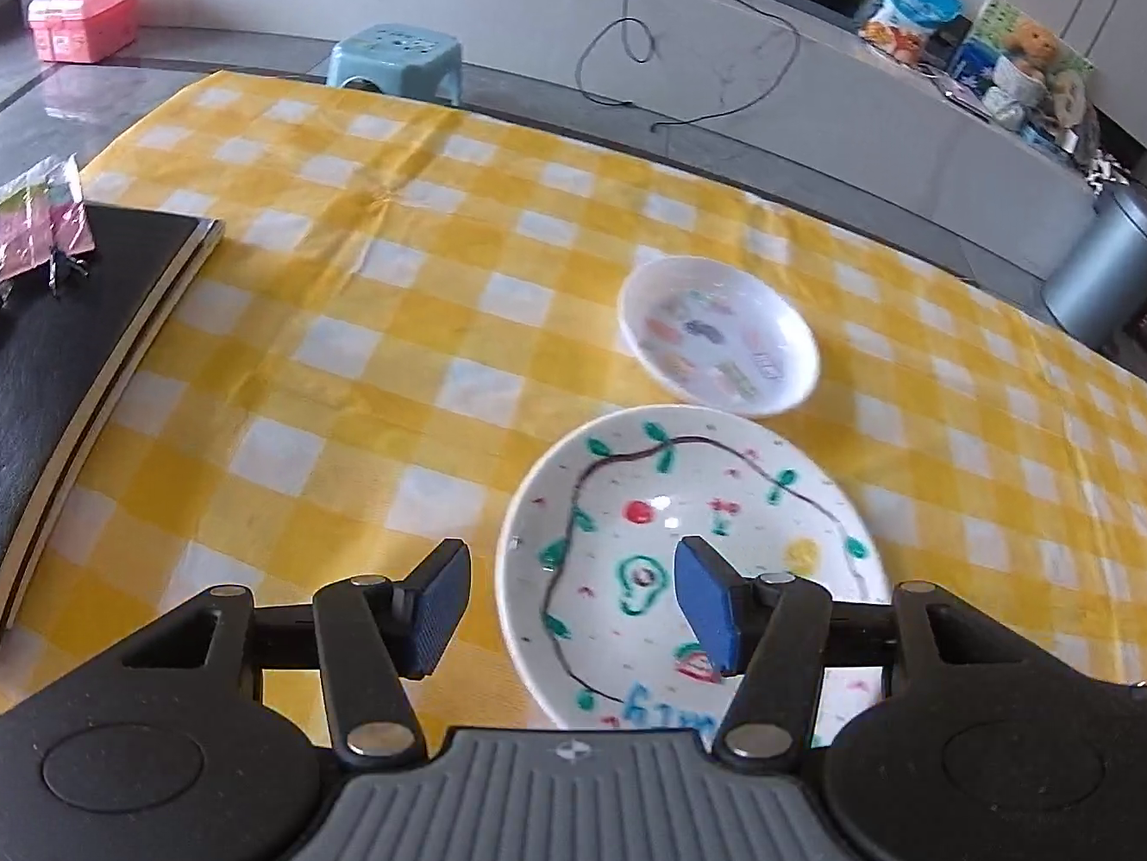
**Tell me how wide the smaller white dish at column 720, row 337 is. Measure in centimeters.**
Roughly 9.8 cm

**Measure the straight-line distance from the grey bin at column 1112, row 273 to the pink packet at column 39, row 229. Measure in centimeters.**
Roughly 181.0 cm

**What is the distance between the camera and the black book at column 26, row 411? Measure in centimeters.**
Roughly 16.9 cm

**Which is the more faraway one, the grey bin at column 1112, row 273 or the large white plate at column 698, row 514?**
The grey bin

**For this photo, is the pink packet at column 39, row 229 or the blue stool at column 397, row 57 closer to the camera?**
The pink packet

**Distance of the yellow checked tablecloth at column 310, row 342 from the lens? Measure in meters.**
Roughly 0.245 m

